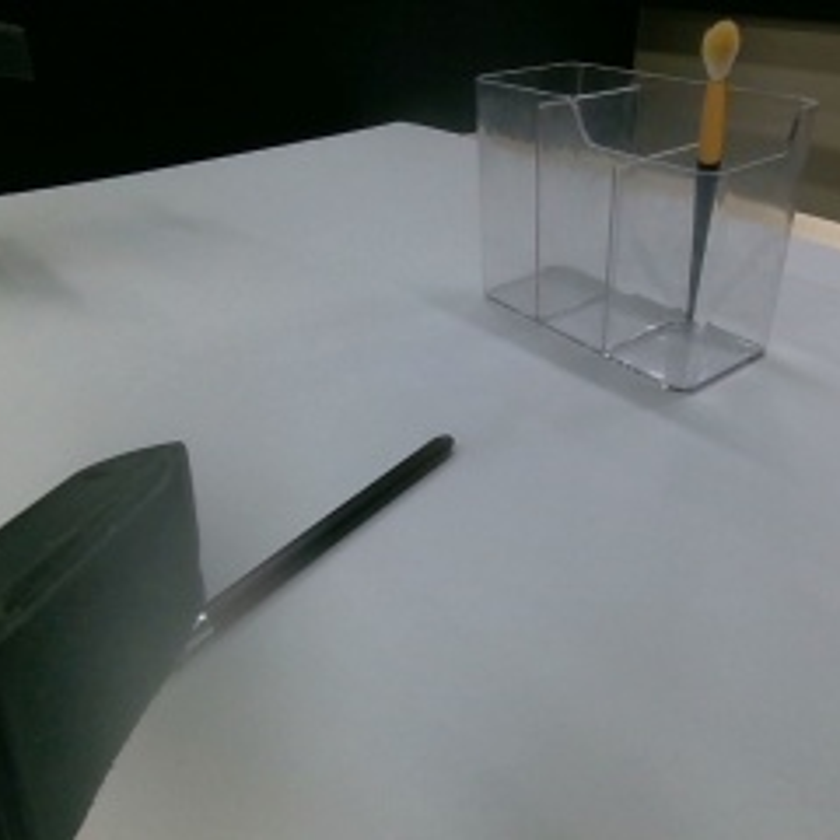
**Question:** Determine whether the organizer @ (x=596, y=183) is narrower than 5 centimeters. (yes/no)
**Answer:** no

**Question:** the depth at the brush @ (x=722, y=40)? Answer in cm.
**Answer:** I'd estimate 20.3 centimeters.

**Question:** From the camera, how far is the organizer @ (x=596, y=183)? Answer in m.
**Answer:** Somewhere near 0.283 meters.

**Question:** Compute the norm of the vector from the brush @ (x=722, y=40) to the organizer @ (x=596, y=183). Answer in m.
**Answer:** It comes to 0.084 meters.

